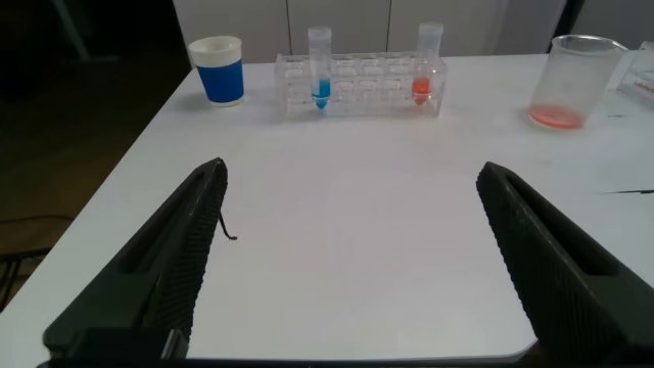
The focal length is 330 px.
Looking at the picture, what's the actual width of the blue-and-white paper cup, in centimeters? 6.2 centimeters
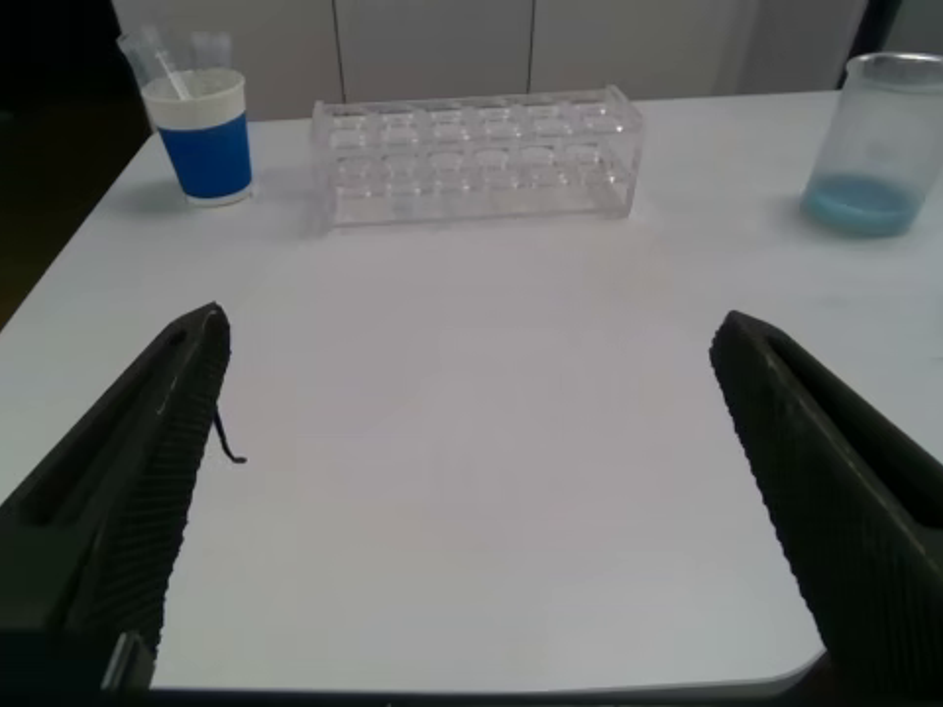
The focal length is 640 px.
Looking at the picture, what's the actual width of the blue-and-white cup, in centimeters? 6.3 centimeters
